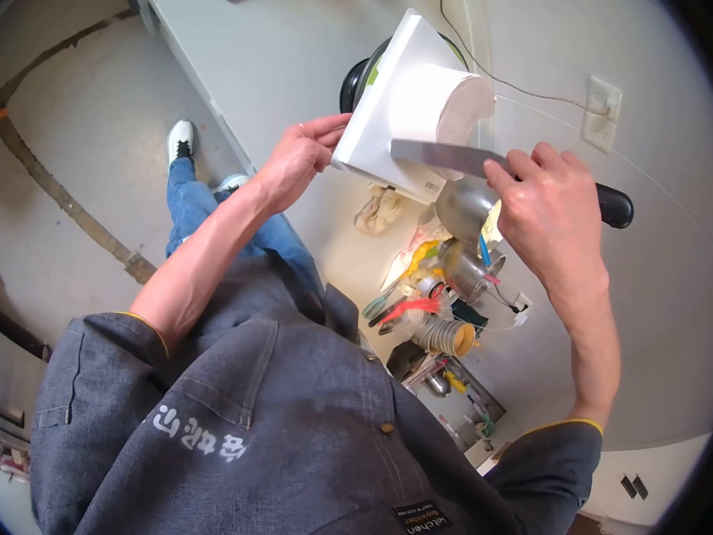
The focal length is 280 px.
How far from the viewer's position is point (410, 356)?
1337mm

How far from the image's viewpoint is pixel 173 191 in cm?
67.1

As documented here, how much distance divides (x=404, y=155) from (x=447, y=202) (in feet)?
1.022

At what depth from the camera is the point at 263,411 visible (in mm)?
189

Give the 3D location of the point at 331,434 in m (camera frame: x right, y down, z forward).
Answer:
(-0.015, 0.124, 0.175)

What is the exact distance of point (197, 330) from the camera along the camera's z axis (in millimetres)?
293

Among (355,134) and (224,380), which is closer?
(224,380)

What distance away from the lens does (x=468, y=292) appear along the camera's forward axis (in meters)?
0.907

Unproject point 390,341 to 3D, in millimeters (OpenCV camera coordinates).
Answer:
(170, 365, 1320)

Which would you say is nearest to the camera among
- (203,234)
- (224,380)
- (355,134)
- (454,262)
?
(224,380)

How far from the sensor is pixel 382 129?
34.4 cm

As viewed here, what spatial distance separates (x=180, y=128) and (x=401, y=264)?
0.987 m

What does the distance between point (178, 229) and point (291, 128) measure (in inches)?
12.33

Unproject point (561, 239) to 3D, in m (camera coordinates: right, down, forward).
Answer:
(0.152, -0.019, 0.160)

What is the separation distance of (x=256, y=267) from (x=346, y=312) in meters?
0.189

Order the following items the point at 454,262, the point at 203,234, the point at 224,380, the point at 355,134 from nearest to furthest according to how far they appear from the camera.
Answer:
the point at 224,380, the point at 203,234, the point at 355,134, the point at 454,262

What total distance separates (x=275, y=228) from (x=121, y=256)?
97.5 cm

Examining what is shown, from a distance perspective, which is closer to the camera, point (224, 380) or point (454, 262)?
point (224, 380)

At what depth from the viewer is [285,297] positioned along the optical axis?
0.385 m

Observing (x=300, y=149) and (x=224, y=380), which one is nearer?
(x=224, y=380)

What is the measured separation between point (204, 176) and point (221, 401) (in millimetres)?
1142

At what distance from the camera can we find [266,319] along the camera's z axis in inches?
10.71

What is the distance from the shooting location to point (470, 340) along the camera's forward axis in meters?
1.269
